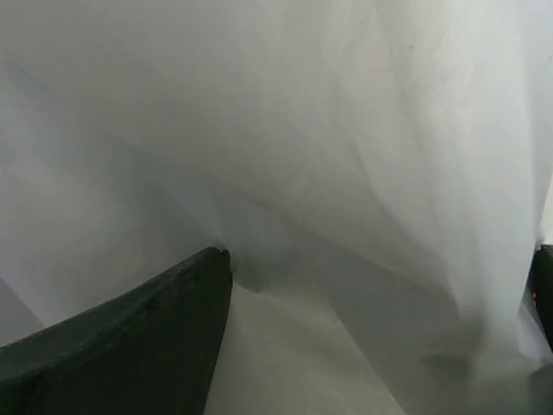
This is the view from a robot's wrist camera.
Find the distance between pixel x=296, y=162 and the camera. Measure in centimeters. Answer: 12.1 cm
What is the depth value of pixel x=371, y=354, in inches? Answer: 5.0 in
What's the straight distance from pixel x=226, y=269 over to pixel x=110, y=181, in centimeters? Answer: 3.3 cm
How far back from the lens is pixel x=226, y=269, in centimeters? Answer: 14.2 cm
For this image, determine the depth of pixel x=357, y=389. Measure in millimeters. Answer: 134 mm
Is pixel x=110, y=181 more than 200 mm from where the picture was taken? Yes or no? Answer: No
